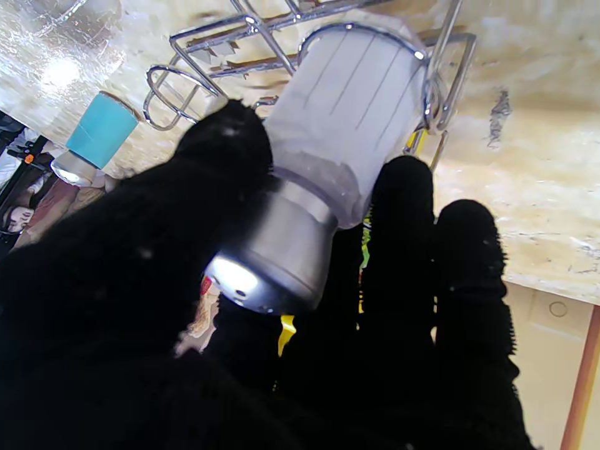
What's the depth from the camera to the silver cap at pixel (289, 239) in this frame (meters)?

0.097

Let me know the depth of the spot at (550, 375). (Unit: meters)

0.293

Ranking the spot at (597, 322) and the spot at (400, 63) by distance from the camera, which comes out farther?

spot at (597, 322)

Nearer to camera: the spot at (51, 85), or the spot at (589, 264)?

spot at (589, 264)

